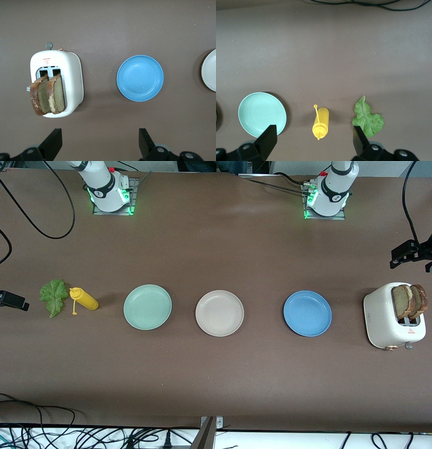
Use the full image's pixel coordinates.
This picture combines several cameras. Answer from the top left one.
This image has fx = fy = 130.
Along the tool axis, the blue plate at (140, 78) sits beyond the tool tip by 40.6 cm.
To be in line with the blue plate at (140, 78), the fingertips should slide 14.4 cm to the right.
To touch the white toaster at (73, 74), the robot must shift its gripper 10.9 cm to the left, 6.5 cm up and 27.5 cm forward.
